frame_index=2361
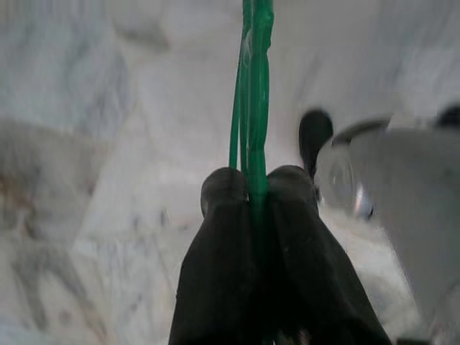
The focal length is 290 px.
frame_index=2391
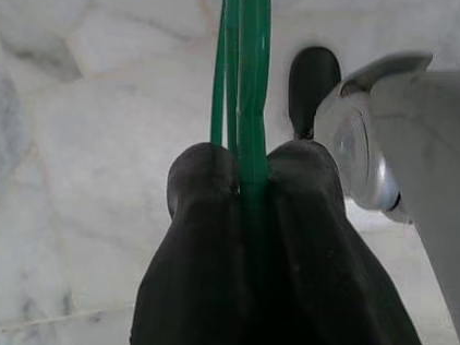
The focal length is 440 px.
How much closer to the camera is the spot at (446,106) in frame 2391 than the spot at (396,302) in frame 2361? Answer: 0.494 m
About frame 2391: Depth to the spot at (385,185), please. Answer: about 0.280 m
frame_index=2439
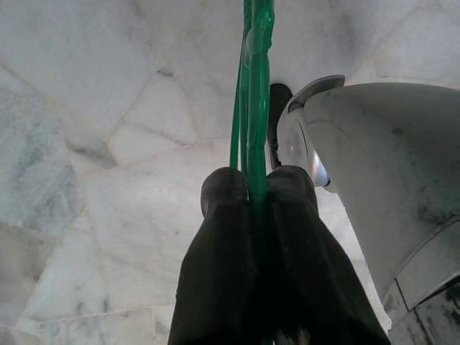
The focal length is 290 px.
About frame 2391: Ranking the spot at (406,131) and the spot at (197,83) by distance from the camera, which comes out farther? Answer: the spot at (197,83)
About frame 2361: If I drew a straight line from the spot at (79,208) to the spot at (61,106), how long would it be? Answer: about 0.245 m
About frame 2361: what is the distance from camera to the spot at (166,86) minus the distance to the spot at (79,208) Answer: about -0.092 m
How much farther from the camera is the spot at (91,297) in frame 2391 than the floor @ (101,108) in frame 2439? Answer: 0.123 m
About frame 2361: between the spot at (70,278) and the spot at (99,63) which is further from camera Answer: the spot at (70,278)
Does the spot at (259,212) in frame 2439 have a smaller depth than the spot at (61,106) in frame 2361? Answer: yep
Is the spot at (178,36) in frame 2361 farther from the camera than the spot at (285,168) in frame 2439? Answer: yep
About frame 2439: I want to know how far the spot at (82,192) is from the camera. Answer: about 0.656 m
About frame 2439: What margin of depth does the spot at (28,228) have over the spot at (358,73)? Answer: about 0.128 m
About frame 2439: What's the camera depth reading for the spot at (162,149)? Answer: about 0.621 m
